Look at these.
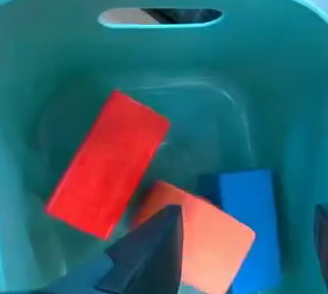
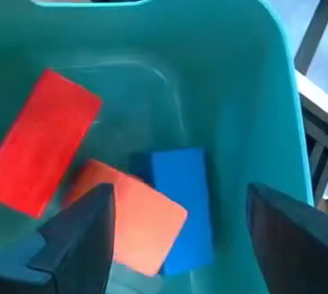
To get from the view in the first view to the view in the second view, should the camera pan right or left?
Right.

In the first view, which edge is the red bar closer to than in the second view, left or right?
Right.

